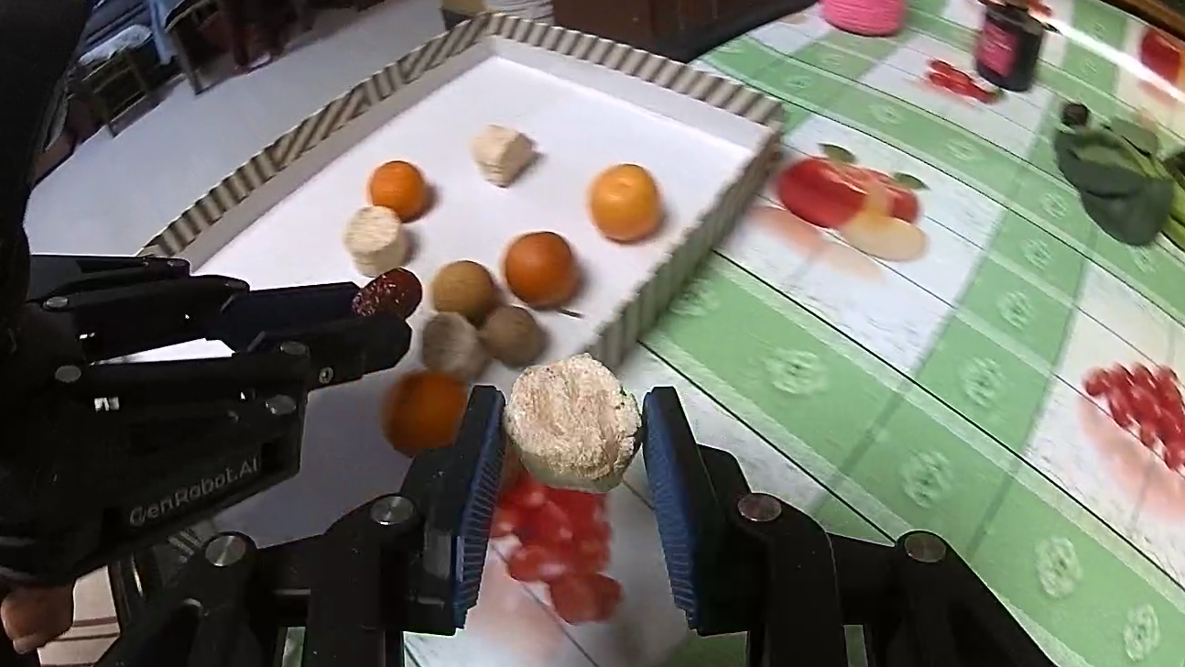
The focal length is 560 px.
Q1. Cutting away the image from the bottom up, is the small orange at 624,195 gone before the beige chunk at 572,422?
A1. No.

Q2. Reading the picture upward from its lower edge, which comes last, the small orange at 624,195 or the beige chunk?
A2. The small orange.

